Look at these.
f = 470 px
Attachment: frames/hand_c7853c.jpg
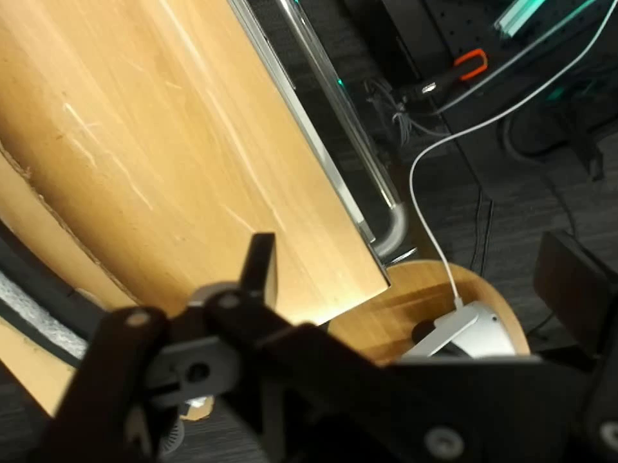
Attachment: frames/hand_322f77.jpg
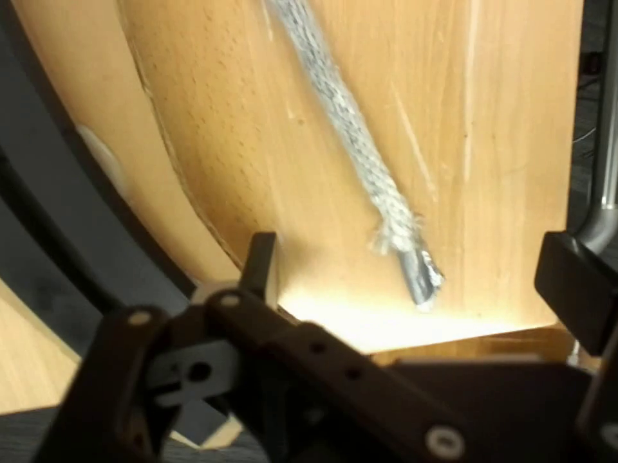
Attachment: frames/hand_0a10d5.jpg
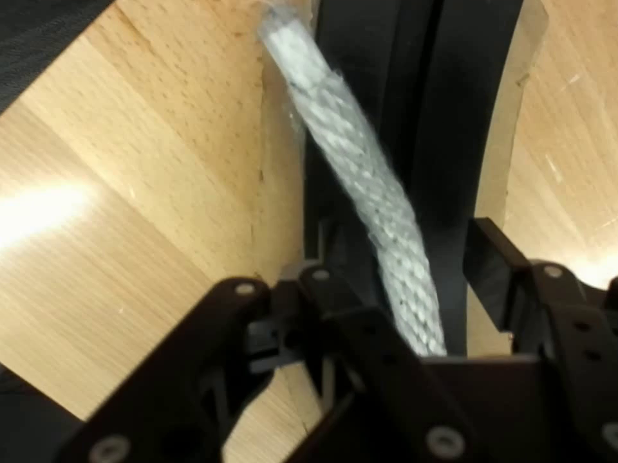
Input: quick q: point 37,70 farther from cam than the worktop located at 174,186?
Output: Yes
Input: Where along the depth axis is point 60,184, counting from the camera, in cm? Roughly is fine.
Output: 23 centimeters
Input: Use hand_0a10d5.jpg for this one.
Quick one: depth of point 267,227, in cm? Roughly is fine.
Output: 19 centimeters
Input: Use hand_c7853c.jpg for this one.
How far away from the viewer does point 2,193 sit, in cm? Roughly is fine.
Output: 47 centimeters
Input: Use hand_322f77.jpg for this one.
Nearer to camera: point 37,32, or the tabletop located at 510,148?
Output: Point 37,32
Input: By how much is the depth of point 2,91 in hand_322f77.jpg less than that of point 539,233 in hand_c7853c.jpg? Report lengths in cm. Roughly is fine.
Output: 132 centimeters
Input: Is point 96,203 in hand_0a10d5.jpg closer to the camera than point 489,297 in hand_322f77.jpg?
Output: Yes
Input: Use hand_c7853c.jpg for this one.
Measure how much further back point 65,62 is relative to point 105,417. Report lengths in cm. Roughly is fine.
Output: 41 centimeters
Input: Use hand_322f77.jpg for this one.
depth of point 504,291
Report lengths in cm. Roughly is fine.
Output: 34 centimeters
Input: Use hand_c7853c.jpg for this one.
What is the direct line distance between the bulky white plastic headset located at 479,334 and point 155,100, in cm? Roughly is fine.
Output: 49 centimeters
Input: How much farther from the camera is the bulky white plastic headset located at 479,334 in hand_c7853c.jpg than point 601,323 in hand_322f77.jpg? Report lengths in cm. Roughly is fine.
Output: 50 centimeters
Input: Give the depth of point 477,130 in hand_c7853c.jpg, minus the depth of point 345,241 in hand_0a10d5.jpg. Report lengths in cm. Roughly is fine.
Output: 48 centimeters
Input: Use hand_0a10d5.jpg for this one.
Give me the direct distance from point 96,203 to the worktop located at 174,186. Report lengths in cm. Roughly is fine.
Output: 4 centimeters
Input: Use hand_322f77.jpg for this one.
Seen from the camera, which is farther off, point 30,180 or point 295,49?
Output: Point 295,49
